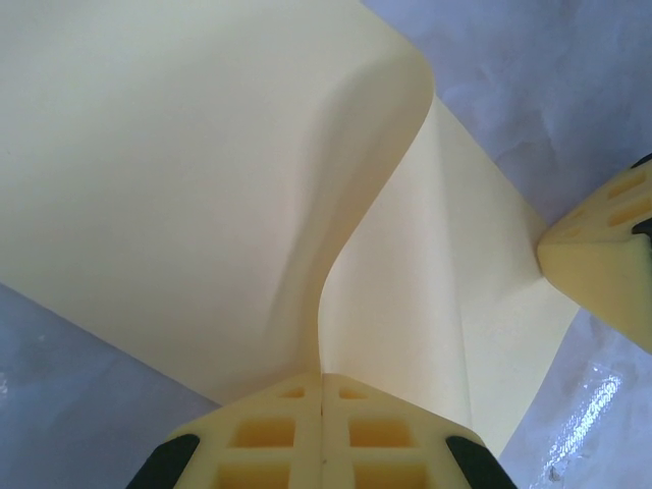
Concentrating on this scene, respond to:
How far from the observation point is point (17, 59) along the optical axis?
0.072 metres

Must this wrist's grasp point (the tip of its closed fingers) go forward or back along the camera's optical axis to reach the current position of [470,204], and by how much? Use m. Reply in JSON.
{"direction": "forward", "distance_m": 0.021}

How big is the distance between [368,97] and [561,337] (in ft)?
0.339

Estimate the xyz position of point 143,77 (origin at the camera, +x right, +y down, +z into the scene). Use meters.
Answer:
(-0.035, -0.034, 0.080)

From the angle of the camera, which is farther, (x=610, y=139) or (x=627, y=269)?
(x=610, y=139)

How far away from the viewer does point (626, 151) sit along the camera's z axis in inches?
5.54

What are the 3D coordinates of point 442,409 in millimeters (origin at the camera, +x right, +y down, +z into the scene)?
(36, 46, 115)

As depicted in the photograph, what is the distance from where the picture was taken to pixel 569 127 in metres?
0.129

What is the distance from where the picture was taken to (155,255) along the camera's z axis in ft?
0.272

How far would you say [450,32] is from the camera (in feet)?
0.356

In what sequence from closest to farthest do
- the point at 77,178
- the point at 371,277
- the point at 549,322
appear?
the point at 77,178 → the point at 371,277 → the point at 549,322

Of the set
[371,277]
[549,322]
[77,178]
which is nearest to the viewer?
[77,178]

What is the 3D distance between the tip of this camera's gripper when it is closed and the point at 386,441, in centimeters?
2.4

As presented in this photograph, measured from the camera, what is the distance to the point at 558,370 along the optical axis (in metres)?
0.135

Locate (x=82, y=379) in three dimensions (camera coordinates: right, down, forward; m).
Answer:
(-0.047, 0.026, 0.079)

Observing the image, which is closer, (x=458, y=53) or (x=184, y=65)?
(x=184, y=65)

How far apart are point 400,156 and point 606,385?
12.0cm

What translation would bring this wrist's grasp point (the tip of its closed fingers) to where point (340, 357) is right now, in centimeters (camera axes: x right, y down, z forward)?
(0.5, -0.6, 0.9)

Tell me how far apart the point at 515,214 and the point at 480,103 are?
35 millimetres

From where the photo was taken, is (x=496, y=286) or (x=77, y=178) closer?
(x=77, y=178)

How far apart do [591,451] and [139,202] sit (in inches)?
6.76

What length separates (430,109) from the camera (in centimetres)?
10.7

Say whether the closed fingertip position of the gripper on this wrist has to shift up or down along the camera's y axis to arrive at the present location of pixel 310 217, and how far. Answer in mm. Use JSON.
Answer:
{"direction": "up", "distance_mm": 41}

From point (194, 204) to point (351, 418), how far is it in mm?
53

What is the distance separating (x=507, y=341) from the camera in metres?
0.124

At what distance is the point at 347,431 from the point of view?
0.066 meters

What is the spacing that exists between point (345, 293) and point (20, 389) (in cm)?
7.0
